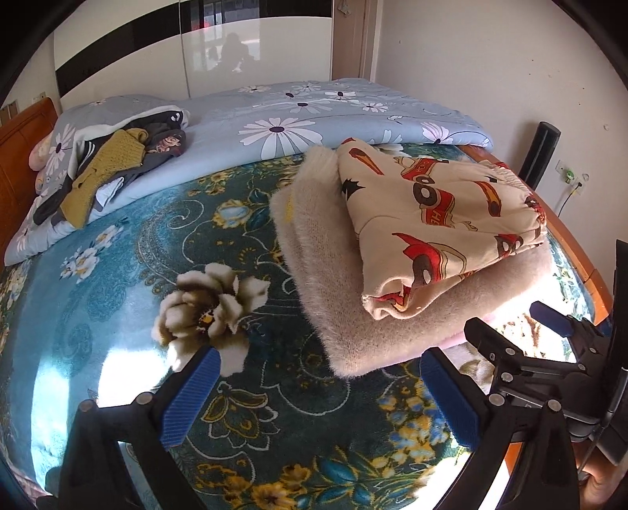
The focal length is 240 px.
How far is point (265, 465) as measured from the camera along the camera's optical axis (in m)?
0.18

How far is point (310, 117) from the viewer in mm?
548

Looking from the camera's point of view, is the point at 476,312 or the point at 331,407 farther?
the point at 331,407

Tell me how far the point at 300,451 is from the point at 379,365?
0.418 ft

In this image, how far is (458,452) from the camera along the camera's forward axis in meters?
0.18

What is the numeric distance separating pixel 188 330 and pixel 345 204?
0.23 m

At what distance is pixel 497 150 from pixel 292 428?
2060mm

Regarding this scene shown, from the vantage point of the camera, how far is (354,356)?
14.5 centimetres

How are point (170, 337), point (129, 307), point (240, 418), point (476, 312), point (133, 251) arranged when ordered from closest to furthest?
point (476, 312), point (240, 418), point (170, 337), point (129, 307), point (133, 251)

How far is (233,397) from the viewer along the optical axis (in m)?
0.21

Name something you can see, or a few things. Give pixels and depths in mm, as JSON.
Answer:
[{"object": "folded fuzzy beige garment", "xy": [325, 282], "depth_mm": 154}, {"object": "teal floral bedspread", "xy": [117, 298], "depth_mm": 283}, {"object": "blue daisy-print quilt", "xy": [314, 117], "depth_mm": 546}]

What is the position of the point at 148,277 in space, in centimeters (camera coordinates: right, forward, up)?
(-26.5, 30.9, -0.3)

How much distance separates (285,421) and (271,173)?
444mm

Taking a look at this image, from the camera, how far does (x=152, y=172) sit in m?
0.43

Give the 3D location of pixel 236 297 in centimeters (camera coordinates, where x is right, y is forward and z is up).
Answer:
(-10.2, 28.8, -2.8)

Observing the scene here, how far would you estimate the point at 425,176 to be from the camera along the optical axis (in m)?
0.23

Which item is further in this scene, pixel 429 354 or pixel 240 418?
pixel 240 418

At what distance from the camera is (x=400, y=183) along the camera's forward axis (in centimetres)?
17.8
